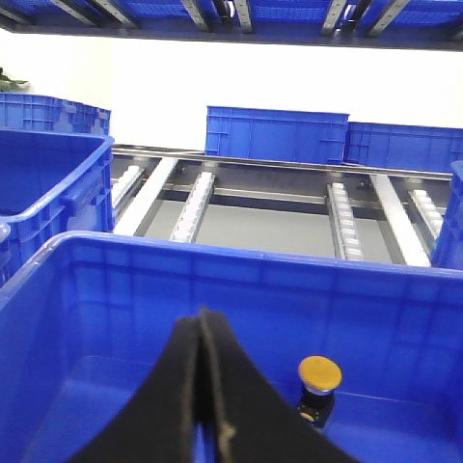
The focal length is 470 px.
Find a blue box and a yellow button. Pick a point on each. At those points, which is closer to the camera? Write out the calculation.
Blue box: pixel (21, 111), depth ≈ 152.1 cm
Yellow button: pixel (319, 371), depth ≈ 42.8 cm
Compare the depths: 42.8 < 152.1
Closer to the camera: yellow button
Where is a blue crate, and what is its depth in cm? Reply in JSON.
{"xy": [42, 182], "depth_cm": 82.4}
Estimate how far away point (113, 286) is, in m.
0.494
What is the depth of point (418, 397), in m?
0.486
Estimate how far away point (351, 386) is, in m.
0.494
